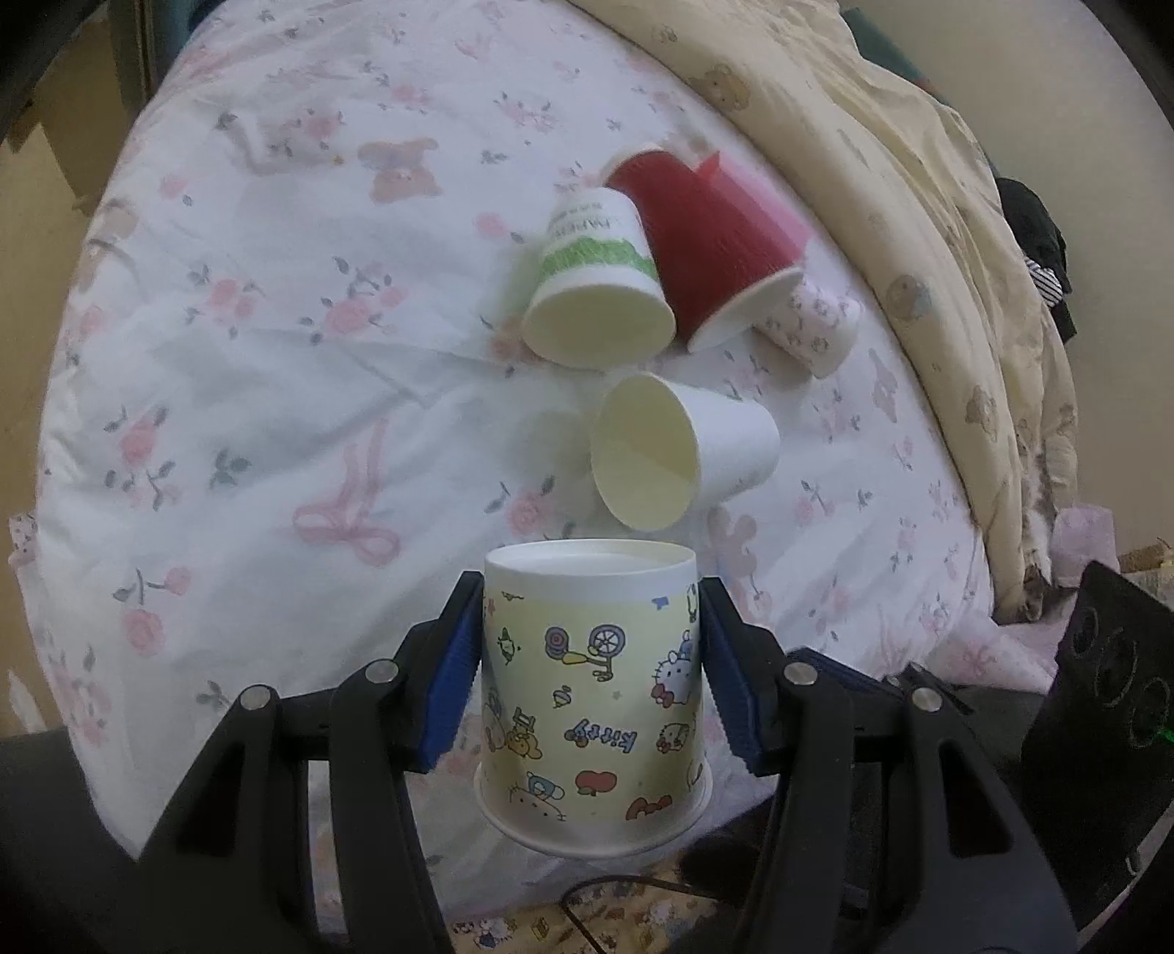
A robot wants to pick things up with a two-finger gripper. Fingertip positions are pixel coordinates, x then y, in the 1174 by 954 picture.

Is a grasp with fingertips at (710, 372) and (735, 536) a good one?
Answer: Yes

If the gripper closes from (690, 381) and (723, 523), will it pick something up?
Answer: Yes

